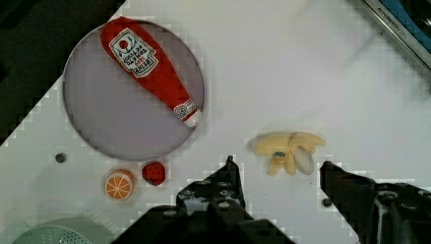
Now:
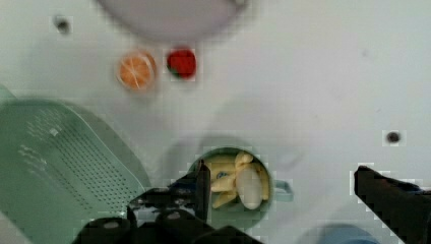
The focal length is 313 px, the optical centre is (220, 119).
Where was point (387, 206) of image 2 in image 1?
on the gripper
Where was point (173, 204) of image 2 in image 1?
on the gripper
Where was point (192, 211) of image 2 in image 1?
on the gripper
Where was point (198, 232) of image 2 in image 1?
on the gripper
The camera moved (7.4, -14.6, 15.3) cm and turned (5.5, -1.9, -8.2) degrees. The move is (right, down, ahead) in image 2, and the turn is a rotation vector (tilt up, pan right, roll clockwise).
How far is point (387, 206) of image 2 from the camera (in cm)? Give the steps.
Match in image 1: it moves with the camera, so can't triangulate
Depth by eye ~ 13.8 cm
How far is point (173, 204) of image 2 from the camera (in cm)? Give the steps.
Match in image 1: it moves with the camera, so can't triangulate
Depth by eye ~ 11.5 cm
